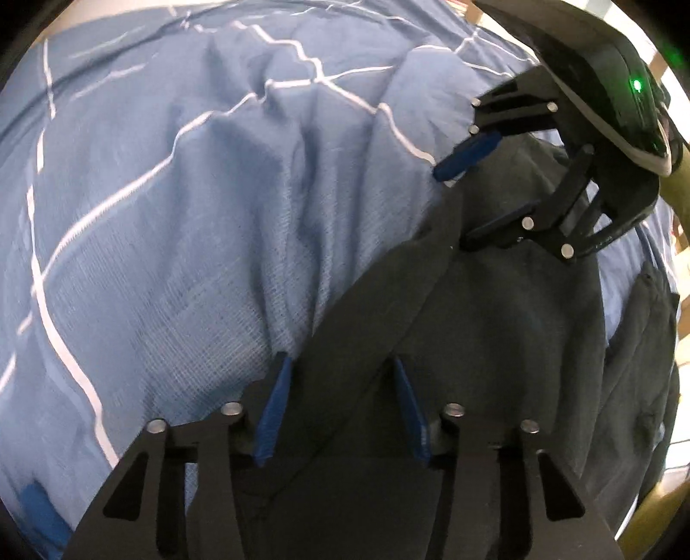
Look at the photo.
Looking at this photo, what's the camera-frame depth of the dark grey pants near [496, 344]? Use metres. 0.117
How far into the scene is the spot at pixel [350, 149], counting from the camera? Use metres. 0.162
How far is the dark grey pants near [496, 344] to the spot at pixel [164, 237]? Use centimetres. 18.4
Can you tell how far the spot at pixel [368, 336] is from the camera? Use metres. 0.117
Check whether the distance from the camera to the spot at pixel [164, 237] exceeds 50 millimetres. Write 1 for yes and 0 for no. 1
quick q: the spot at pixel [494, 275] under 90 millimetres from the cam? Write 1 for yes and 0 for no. 0
